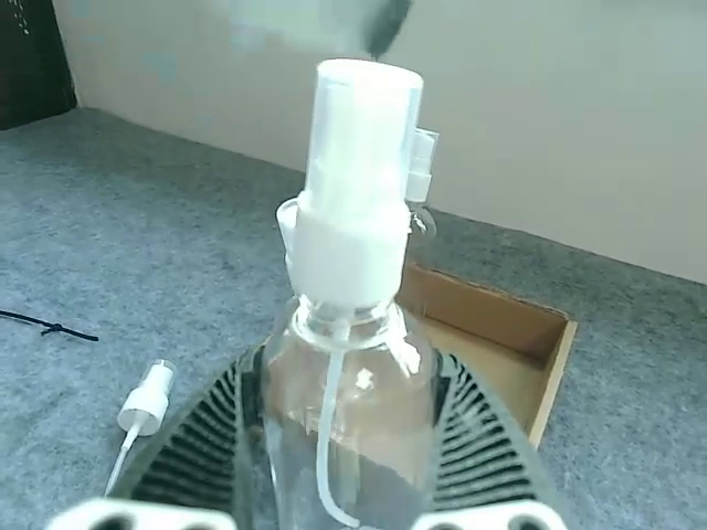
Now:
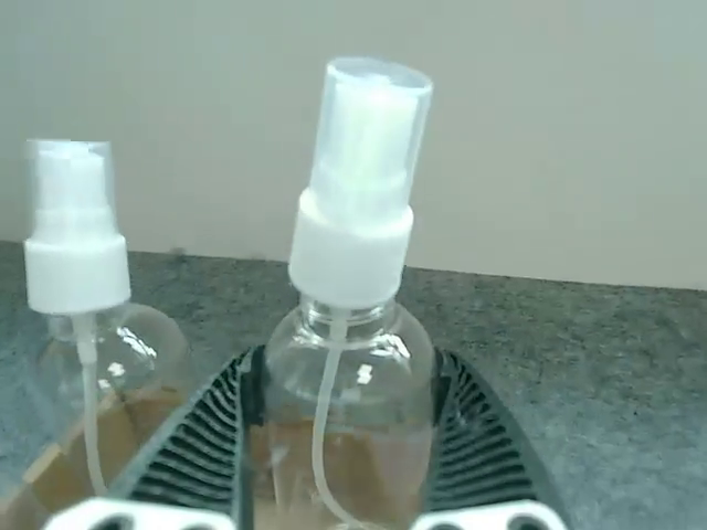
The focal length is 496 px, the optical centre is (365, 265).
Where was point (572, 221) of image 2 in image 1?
[647, 224]
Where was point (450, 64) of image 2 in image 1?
[590, 107]
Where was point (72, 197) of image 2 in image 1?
[422, 153]
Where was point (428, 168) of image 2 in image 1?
[557, 169]
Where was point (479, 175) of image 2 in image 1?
[591, 180]
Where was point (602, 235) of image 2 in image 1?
[665, 238]
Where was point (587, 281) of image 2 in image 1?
[647, 267]
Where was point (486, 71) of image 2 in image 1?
[613, 116]
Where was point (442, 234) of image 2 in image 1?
[555, 214]
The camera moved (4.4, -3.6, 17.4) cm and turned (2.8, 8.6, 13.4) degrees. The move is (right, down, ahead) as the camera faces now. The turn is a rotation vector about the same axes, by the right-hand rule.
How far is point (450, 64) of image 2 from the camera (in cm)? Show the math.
In image 1: (590, 107)
Lens distortion: small
Corrected for the turn = (590, 107) rotated by (-2.8, -8.6, -13.4) degrees = (467, 104)
Parallax in y = 104 − 64 = 40 px
Pixels from centre = 104 − 265 = -161 px
Depth = (focal length × move down − pixels from centre × move ahead) / parallax = (496 × (-3.6) − (-161) × 17.4) / 40 = (-1785.6 − (-2801.4)) / 40 = 1015.8 / 40 = 25.4 cm
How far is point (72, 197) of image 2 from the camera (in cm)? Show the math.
In image 1: (422, 153)
Lens distortion: small
Corrected for the turn = (422, 153) rotated by (-2.8, -8.6, -13.4) degrees = (323, 177)
Parallax in x = 323 − 72 = 251 px
Pixels from centre = 323 − 365 = -42 px
Depth = (focal length × move right − pixels from centre × move ahead) / parallax = (496 × 4.4 − (-42) × 17.4) / 251 = (2182.4 − (-730.8)) / 251 = 2913.2 / 251 = 11.6 cm
